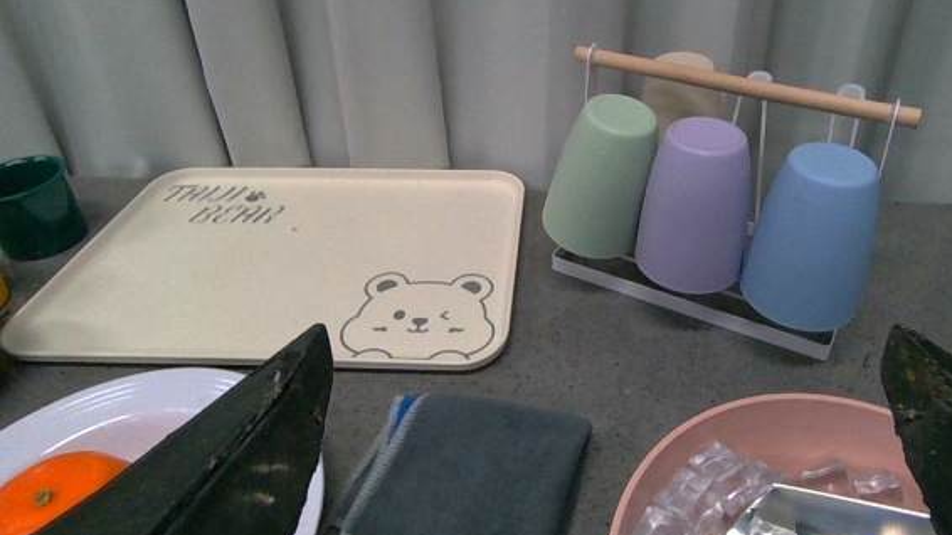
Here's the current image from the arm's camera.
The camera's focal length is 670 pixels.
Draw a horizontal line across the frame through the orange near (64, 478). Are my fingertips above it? Yes.
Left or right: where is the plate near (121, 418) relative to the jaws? Left.
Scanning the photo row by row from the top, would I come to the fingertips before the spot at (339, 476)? Yes.
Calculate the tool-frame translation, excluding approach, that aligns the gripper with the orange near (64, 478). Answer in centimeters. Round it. Left by 25 cm, down by 22 cm.
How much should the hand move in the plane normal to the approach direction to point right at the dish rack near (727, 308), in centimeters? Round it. Right by 13 cm, down by 25 cm.
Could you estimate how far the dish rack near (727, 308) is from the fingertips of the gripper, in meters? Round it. 0.42 m.
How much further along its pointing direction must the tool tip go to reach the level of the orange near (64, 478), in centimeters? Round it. 14 cm.
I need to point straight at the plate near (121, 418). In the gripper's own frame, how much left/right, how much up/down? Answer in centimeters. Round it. Left by 27 cm, down by 26 cm.
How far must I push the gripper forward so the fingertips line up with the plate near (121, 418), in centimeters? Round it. 21 cm.
